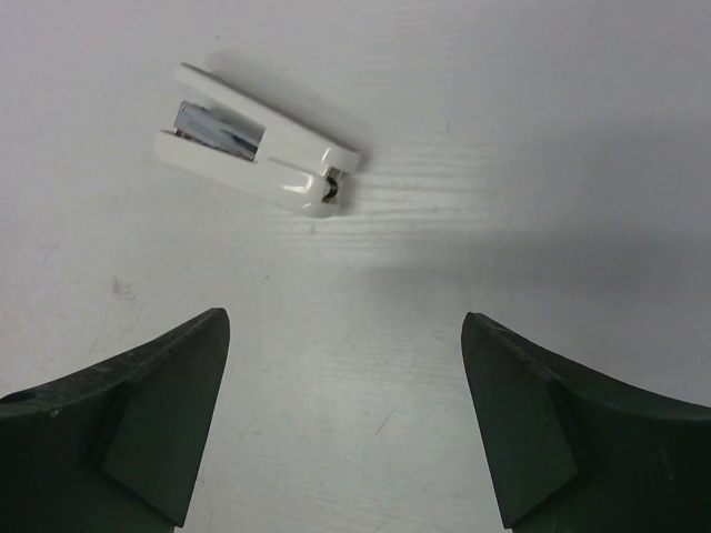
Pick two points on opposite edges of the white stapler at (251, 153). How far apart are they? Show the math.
Real size ≈ 4.1 cm
Endpoints: (238, 187), (270, 108)
Size in the image = √((270 − 238)² + (187 − 108)²) = 85 px
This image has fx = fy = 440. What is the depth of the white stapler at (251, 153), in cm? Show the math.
Distance from the camera = focal length × real size ÷ size in the image = 440 × 4.1 ÷ 85 = 21.2 cm
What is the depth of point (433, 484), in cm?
23.4
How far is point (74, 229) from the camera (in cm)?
28.5
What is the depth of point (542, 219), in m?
0.20
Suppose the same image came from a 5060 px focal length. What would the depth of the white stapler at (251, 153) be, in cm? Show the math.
Distance from the camera = focal length × real size ÷ size in the image = 5060 × 4.1 ÷ 85 = 244.1 cm
